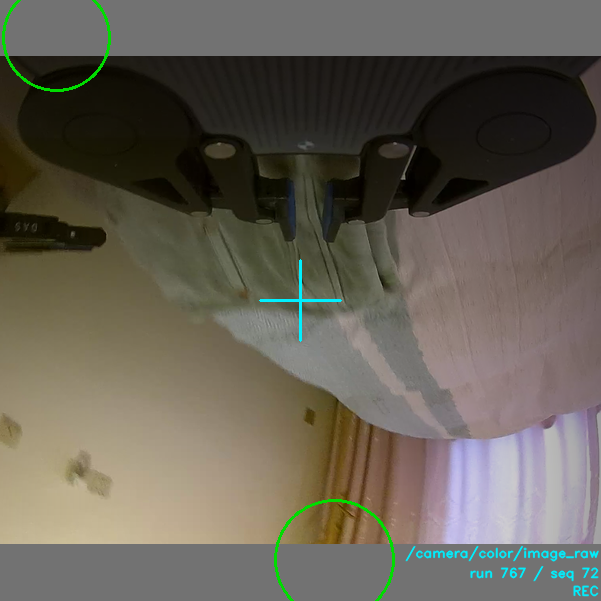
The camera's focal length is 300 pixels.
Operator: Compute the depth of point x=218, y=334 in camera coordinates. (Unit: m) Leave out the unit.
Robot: 1.66
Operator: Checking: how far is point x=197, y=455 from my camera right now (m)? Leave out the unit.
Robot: 1.32
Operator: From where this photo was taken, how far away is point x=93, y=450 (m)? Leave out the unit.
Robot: 0.91
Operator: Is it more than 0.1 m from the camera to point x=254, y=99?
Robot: No.
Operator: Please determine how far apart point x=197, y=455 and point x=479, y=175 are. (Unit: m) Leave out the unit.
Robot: 1.62
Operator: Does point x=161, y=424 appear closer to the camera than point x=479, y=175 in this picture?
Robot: No.
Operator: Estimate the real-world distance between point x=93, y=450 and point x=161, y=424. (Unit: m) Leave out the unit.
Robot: 0.39
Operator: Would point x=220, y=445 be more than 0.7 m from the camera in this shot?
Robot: Yes.
